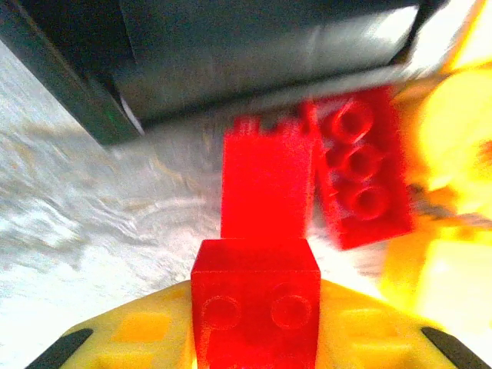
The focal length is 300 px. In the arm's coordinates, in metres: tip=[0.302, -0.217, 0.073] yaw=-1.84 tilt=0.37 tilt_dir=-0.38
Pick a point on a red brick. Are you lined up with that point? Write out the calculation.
Red brick: pixel (255, 304)
Where the gripper would land: (254, 298)
Error right in the picture ≈ 0.000 m
Error up in the picture ≈ 0.007 m
Picture right, in the arm's axes = (cos(yaw), sin(yaw)) = (cos(-1.84), sin(-1.84)) = (-0.266, -0.964)
Picture up, in the arm's axes = (-sin(yaw), cos(yaw)) = (0.964, -0.266)
Move = error right * picture right + error up * picture up = 0.000 * (-0.266, -0.964) + 0.007 * (0.964, -0.266) = (0.007, -0.002) m
Target = tip + move = (0.302, -0.217) + (0.007, -0.002) = (0.309, -0.219) m
Distance to move = sqrt(0.007^2 + (-0.002)^2) = 0.007 m
Lined up (within 0.02 m)? 0.007 < 0.02, so yes
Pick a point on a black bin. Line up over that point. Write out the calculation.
Black bin: pixel (254, 53)
Where the gripper would land: (254, 298)
Error right in the picture ≈ 0.000 m
Error up in the picture ≈ 0.074 m
Picture right, in the arm's axes = (cos(yaw), sin(yaw)) = (cos(-1.84), sin(-1.84)) = (-0.266, -0.964)
Picture up, in the arm's axes = (-sin(yaw), cos(yaw)) = (0.964, -0.266)
Move = error right * picture right + error up * picture up = 0.000 * (-0.266, -0.964) + 0.074 * (0.964, -0.266) = (0.071, -0.020) m
Target = tip + move = (0.302, -0.217) + (0.071, -0.020) = (0.373, -0.237) m
Distance to move = sqrt(0.071^2 + (-0.020)^2) = 0.074 m
Already lined up (within 0.02 m)? 0.074 >= 0.02, so no
